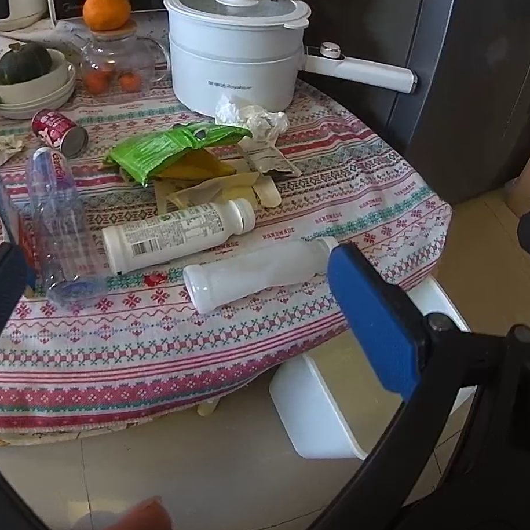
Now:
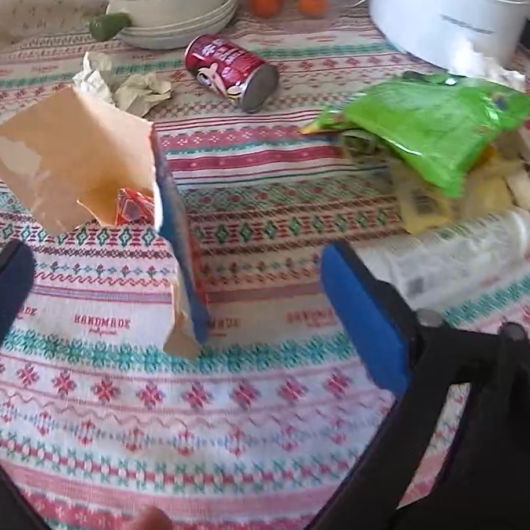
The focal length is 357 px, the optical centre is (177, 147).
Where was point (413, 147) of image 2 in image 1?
[129, 164]
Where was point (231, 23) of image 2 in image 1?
[71, 99]
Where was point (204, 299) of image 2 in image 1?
[28, 258]
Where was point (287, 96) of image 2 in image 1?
[95, 147]
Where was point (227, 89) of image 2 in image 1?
[52, 143]
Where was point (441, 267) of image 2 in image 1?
[158, 237]
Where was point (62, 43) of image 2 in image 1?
out of view
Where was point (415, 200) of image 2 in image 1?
[167, 205]
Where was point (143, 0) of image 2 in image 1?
[10, 85]
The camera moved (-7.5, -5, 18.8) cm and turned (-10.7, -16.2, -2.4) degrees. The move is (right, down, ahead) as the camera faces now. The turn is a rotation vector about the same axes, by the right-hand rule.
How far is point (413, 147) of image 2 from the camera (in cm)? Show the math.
Match in image 1: (129, 164)
Lens distortion: too large to triangulate
Depth by eye ≈ 16.4 cm
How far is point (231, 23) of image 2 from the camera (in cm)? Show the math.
Match in image 1: (71, 99)
Lens distortion: too large to triangulate
Depth by eye ≈ 42.8 cm
